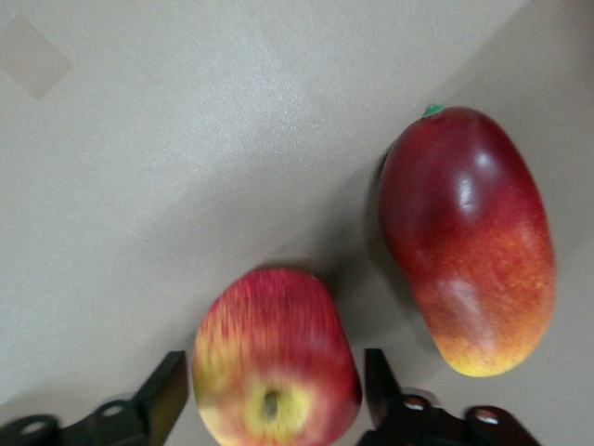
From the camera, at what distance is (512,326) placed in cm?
14.5

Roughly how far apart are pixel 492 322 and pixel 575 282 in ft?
0.303

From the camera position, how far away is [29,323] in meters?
0.183

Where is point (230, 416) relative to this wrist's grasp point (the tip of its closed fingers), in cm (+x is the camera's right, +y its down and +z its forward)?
(-1.4, 0.4, -3.9)

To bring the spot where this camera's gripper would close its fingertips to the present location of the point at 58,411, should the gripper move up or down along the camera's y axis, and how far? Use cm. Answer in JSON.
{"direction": "down", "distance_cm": 3.7}

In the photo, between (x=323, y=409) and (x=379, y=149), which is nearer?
(x=323, y=409)

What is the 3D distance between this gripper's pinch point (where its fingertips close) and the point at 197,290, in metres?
0.056

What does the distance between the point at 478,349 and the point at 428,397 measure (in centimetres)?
5.4

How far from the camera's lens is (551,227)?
19.1 centimetres

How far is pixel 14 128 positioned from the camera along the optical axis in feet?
0.540

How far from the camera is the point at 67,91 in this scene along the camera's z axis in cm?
16.3

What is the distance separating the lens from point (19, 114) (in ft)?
0.537

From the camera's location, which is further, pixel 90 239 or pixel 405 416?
pixel 90 239

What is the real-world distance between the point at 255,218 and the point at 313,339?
72 millimetres

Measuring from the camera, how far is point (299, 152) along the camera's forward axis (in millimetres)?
176

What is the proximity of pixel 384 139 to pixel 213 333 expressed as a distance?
4.67 inches

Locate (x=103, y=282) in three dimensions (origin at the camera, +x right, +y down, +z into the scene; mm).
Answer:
(-99, 28, 181)

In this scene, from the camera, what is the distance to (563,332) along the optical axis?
0.666 feet

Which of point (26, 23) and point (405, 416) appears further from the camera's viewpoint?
point (26, 23)

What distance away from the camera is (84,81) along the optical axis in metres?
0.163

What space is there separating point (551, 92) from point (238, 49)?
155mm

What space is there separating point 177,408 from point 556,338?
0.671 ft

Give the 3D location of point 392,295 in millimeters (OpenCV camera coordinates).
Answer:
(49, 36, 192)

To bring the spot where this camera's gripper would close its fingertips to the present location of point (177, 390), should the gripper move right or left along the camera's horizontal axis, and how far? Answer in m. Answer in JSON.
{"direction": "left", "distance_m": 0.038}

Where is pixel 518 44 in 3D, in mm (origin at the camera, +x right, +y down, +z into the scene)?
(105, -88, 172)

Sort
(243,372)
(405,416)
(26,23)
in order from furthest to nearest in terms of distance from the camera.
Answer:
1. (26,23)
2. (243,372)
3. (405,416)

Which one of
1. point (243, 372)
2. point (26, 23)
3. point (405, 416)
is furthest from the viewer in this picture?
point (26, 23)
